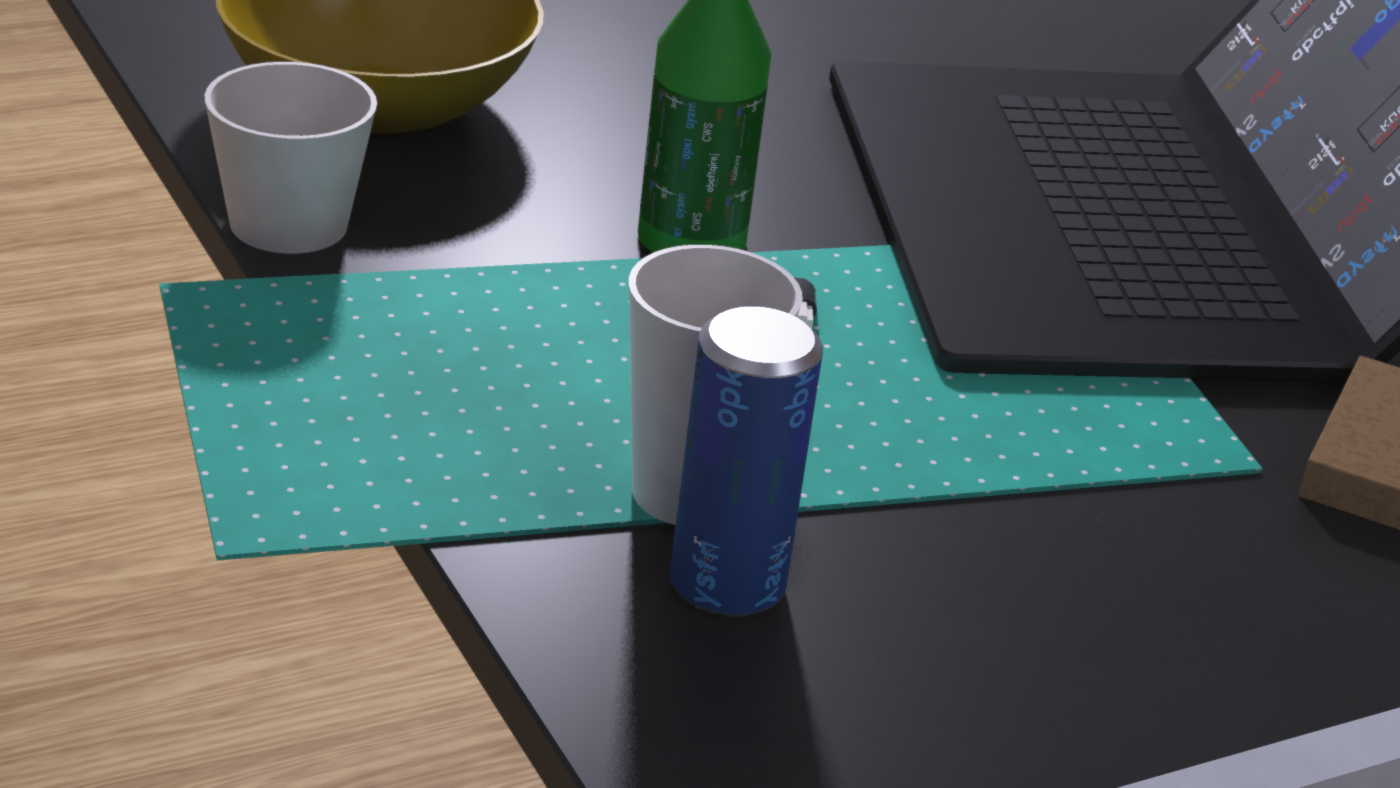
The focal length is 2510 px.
Can you tell how far the bowl located at column 395, row 48 is from the camera (centimetres)? Return JSON.
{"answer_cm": 155}

Need depth of the can located at column 744, row 460 from the camera. Measure in centimetres. Return JSON.
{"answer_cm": 107}

Estimate how far from the lens the cup located at column 285, row 171 is. Measure in centimetres. Return JSON.
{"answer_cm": 130}

Tell me the distance from the camera to the spot at column 310, row 35. Measure in centimetres. Return JSON.
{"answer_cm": 153}

how far is the cup located at column 285, row 171 from the laptop located at column 1151, row 203 in real life
Measure in centimetres. Return JSON.
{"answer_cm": 50}

Find the depth of the laptop located at column 1151, row 203. Measure in centimetres. Return JSON.
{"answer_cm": 146}

What's the depth of the spot at column 1263, row 228 in this frame (centimetres)? Return JSON.
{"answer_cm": 145}

